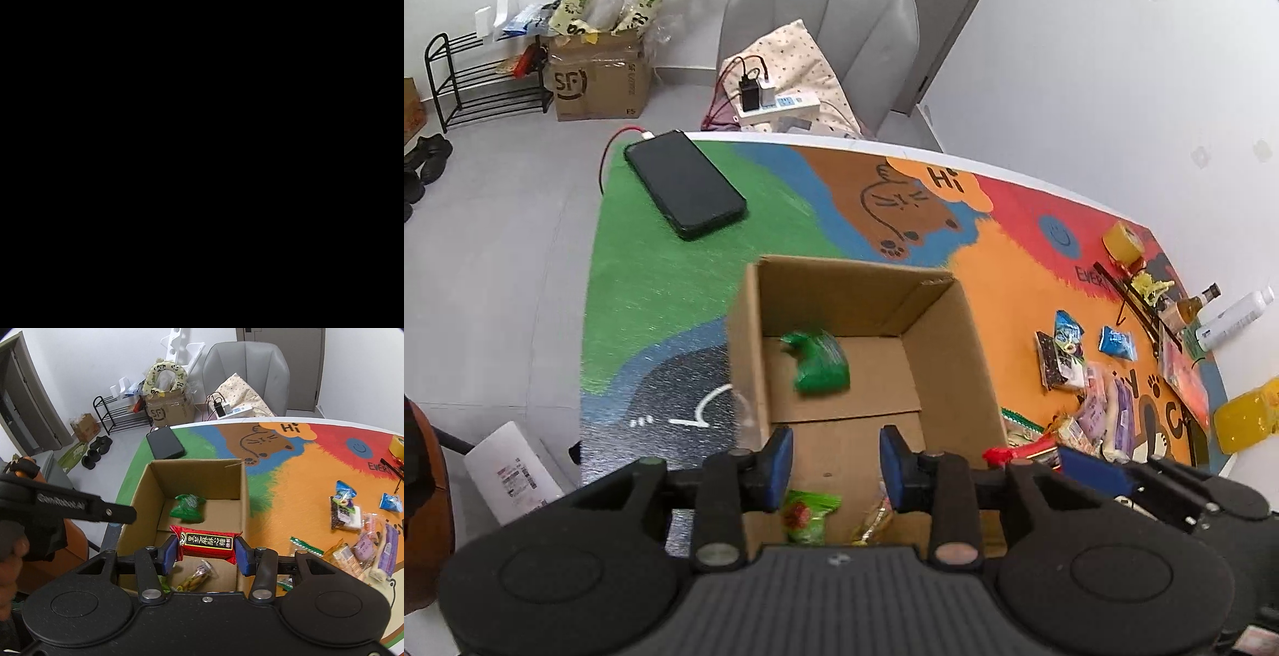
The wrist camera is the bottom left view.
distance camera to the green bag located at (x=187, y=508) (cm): 31
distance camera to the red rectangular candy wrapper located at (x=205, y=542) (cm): 13
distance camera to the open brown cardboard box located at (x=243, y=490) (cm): 24
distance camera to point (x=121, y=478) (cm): 153
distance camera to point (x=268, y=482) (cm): 37
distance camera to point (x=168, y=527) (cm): 33
